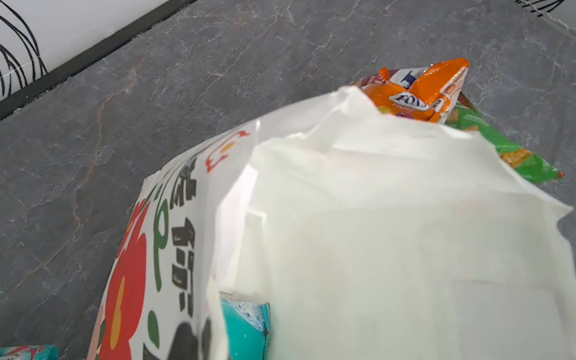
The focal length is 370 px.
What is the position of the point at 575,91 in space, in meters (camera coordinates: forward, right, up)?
(0.547, 0.345, 0.110)

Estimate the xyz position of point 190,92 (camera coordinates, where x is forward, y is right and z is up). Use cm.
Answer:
(43.6, -12.0, 10.1)

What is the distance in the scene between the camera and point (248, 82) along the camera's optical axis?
1.500 ft

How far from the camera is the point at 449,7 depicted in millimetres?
568

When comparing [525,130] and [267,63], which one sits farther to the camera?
[525,130]

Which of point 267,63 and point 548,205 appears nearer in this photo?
point 548,205

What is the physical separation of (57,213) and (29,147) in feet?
0.28

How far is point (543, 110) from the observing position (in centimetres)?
52.7

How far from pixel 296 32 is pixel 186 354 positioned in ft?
1.56

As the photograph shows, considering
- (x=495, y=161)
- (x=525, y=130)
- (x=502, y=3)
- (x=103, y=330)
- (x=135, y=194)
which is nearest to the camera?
(x=103, y=330)

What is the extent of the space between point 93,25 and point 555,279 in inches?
19.52

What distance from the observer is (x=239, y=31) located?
484 mm

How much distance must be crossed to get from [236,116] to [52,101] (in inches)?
8.84

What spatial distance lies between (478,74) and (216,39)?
13.30 inches

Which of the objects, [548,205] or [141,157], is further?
[141,157]

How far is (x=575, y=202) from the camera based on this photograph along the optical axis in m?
0.49

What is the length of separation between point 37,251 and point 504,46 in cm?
62.0

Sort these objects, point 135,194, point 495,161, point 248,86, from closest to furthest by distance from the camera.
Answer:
point 495,161
point 135,194
point 248,86

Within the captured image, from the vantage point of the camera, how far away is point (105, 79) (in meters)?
0.42

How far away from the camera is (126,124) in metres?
0.40

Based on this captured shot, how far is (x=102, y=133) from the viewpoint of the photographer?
39.2 centimetres

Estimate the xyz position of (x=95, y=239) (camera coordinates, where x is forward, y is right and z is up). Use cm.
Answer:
(35.5, -19.5, -5.8)

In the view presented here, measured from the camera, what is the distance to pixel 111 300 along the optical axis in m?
0.14
